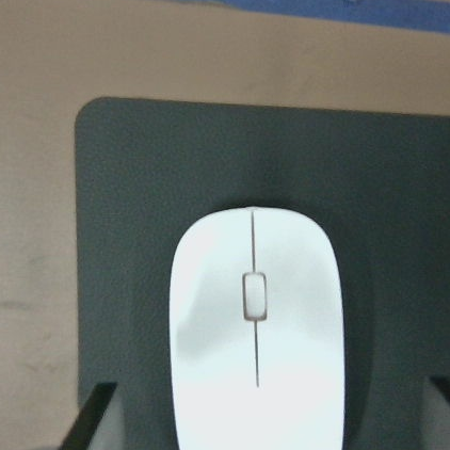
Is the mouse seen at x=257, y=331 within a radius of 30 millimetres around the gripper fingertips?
Yes

